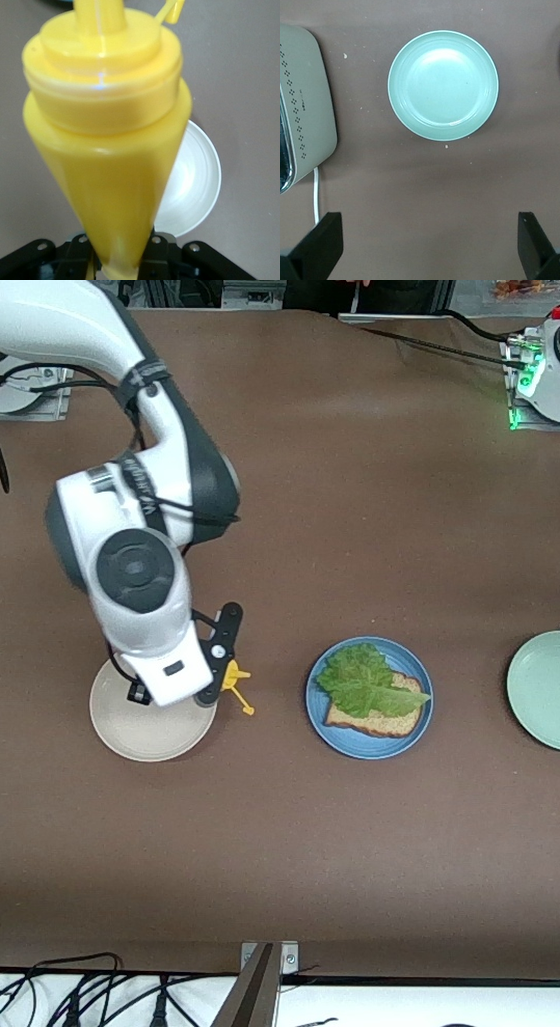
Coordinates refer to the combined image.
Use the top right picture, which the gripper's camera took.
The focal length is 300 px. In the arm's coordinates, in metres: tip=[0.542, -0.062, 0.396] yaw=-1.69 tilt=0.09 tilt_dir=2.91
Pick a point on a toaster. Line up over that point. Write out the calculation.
Toaster: at (302, 110)
Spot straight below the gripper: (446, 101)
Error right in the image ≈ -0.209 m
Error up in the image ≈ 0.010 m (as if seen from straight overhead; perspective puts the point's pixel below the landing spot)
Image right, in the arm's axes = (cos(yaw), sin(yaw)) = (cos(-1.69), sin(-1.69)) = (-0.119, -0.993)
Image up, in the arm's axes = (-sin(yaw), cos(yaw)) = (0.993, -0.119)
Move = error right × image right + error up × image up = -0.209 × (-0.119, -0.993) + 0.010 × (0.993, -0.119) = (0.035, 0.206) m
Target = tip + move = (0.542, -0.062) + (0.035, 0.206) = (0.577, 0.144) m
Distance to move = √(0.035² + 0.206²) = 0.209 m
Lined up to begin with (within 0.02 m)? 0.209 ≥ 0.02, so no
